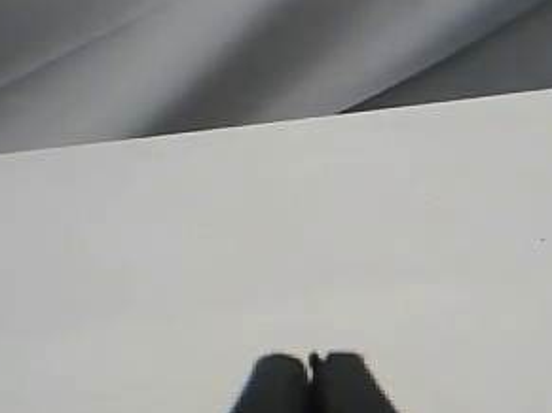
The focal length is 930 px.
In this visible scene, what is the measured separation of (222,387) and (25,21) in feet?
2.08

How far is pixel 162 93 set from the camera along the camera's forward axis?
1.00 meters

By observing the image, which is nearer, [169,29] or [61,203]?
[61,203]

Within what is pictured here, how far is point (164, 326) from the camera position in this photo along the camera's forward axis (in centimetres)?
48.0

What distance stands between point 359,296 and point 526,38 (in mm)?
601

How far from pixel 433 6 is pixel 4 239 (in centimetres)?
55.2

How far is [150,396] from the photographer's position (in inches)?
17.02

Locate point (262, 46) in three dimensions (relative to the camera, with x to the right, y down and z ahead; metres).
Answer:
(-0.014, -0.169, 0.982)

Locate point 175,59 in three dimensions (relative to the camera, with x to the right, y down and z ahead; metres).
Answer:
(-0.105, -0.154, 0.983)

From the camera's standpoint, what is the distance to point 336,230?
53.5 centimetres

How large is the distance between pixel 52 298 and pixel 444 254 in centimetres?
21.6

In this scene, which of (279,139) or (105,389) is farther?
(279,139)

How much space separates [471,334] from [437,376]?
0.03 meters

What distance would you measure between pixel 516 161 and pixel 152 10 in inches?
20.24

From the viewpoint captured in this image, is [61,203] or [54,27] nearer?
[61,203]

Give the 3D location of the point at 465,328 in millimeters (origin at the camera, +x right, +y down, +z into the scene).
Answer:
(89, 58, 437)

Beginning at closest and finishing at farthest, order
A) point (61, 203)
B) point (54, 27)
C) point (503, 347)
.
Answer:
point (503, 347), point (61, 203), point (54, 27)

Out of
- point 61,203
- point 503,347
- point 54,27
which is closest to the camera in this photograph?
point 503,347

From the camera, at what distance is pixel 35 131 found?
1.02 m

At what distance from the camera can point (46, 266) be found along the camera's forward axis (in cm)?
54.9

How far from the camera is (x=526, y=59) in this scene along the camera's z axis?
3.264ft

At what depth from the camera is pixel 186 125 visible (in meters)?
1.01

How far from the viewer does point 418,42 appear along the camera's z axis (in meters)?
0.98
